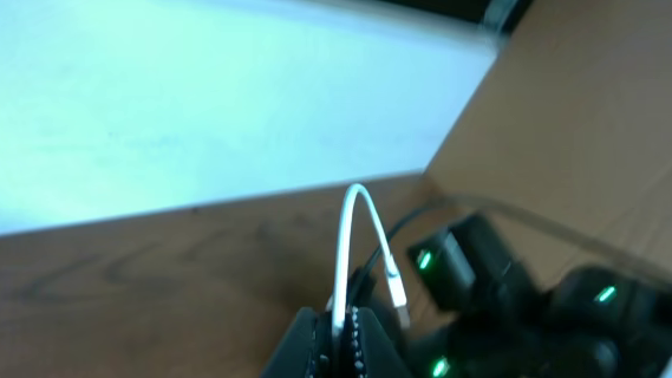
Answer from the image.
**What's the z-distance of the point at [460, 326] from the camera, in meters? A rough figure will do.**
Roughly 0.29 m.

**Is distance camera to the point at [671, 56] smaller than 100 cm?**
Yes.

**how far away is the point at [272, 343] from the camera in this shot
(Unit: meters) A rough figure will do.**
Roughly 0.55 m.

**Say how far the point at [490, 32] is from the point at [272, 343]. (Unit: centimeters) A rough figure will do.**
Roughly 83 cm.

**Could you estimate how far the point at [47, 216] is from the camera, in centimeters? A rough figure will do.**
Roughly 54 cm.

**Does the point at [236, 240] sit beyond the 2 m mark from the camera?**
No.

